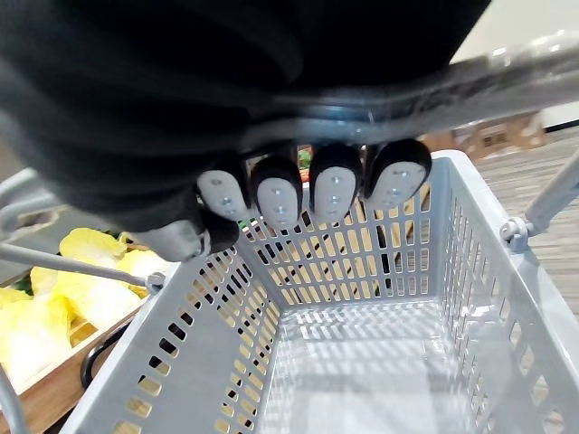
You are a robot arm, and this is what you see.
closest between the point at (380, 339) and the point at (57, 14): The point at (57, 14)
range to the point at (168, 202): 8 cm
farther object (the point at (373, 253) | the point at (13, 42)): The point at (373, 253)
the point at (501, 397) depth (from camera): 14 cm
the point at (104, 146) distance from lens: 6 cm
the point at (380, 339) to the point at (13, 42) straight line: 39 cm
